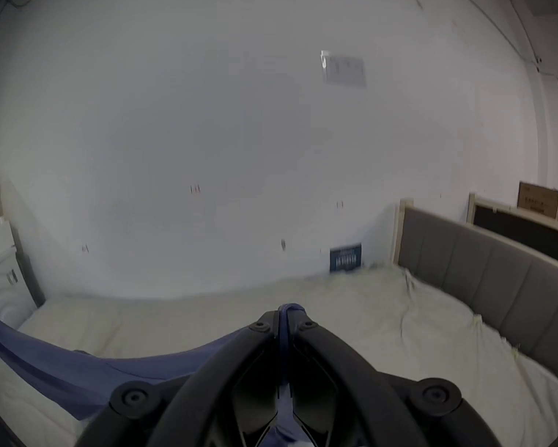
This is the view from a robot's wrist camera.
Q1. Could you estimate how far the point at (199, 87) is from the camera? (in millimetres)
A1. It's 679 millimetres away.

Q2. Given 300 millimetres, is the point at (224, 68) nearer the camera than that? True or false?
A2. False

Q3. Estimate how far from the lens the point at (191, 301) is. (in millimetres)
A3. Estimated at 814 millimetres.

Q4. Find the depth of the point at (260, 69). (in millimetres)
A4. Approximately 702 millimetres.

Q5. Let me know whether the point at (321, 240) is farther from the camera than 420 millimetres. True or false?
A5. True

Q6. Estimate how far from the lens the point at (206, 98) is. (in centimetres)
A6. It's 69.8 centimetres away.

